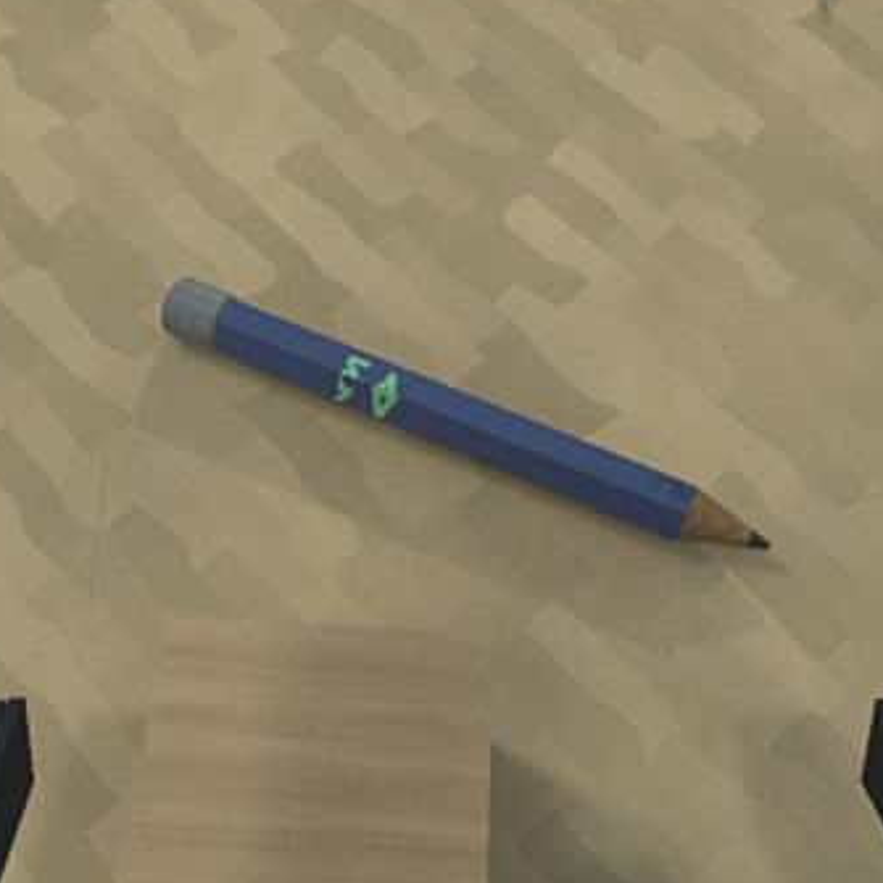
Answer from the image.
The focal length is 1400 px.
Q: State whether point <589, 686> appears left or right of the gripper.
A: right
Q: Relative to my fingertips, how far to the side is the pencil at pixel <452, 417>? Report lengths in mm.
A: right 6mm
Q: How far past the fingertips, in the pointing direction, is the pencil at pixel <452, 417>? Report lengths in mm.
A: approx. 99mm
